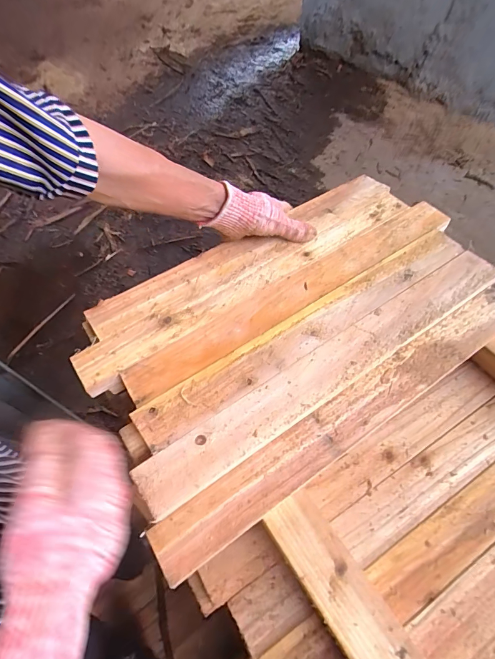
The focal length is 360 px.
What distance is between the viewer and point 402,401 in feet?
1.296

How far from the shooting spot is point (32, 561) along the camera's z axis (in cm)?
22.2

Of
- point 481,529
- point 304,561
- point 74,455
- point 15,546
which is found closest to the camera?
point 15,546

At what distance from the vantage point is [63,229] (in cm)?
226.9

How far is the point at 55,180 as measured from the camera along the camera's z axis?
292 millimetres

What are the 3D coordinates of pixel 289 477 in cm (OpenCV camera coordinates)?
(4.1, 14.7, 35.7)

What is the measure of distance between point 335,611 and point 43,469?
272mm

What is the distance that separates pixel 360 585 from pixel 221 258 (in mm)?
394

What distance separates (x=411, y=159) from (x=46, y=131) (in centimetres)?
233.3

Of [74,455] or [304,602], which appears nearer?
[74,455]

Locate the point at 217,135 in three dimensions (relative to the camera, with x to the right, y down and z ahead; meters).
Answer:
(-0.215, -1.412, 2.615)

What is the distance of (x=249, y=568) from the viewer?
1.212ft

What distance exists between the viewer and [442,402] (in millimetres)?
452

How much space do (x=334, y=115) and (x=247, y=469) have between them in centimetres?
269.7

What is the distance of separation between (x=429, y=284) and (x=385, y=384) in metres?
0.146

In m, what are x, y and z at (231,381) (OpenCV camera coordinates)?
(-0.017, 0.057, 0.392)

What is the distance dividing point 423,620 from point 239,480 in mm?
216

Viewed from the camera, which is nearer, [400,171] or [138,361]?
[138,361]

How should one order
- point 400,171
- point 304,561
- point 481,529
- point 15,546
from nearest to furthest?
point 15,546, point 304,561, point 481,529, point 400,171

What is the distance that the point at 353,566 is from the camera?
0.335 m

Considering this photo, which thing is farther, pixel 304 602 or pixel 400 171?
pixel 400 171

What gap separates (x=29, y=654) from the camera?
0.205 metres

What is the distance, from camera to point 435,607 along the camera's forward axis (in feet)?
1.138
